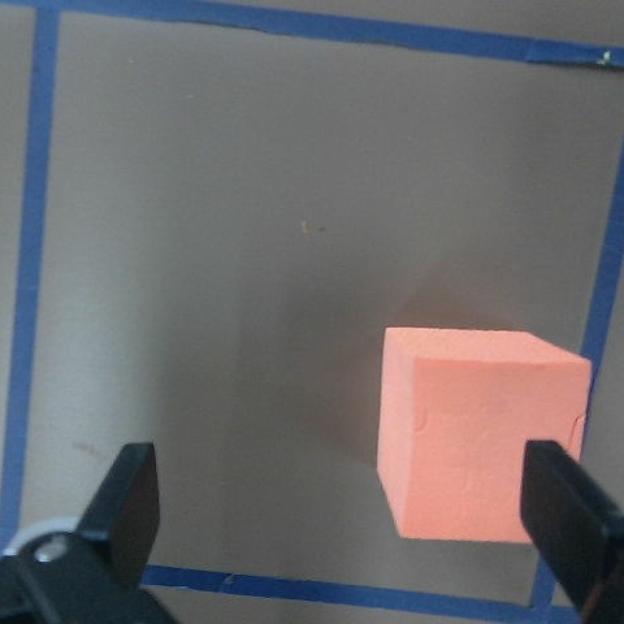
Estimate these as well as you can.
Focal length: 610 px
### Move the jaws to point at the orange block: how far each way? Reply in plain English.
Needs 4.5 cm to the right and 0.3 cm up to point at the orange block.

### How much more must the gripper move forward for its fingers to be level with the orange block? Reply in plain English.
Around 4.4 cm to go.

